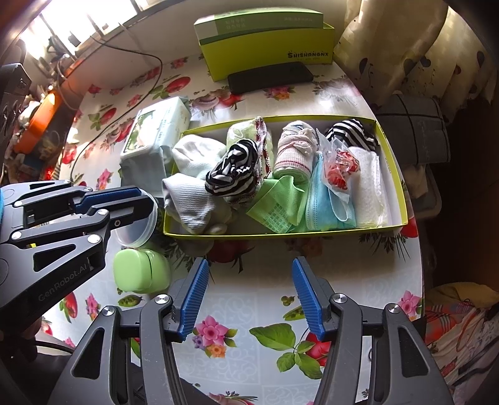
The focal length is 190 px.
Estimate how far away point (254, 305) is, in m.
0.198
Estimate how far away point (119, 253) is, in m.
0.181
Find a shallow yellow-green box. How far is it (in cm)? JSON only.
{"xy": [293, 51], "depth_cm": 28.3}
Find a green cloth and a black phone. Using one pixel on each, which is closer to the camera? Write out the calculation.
Green cloth: at (279, 206), depth ≈ 19.9 cm
Black phone: at (269, 76), depth ≈ 30.1 cm
Comparison: 19.9 < 30.1
Closer to the camera: green cloth
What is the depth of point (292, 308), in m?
0.189
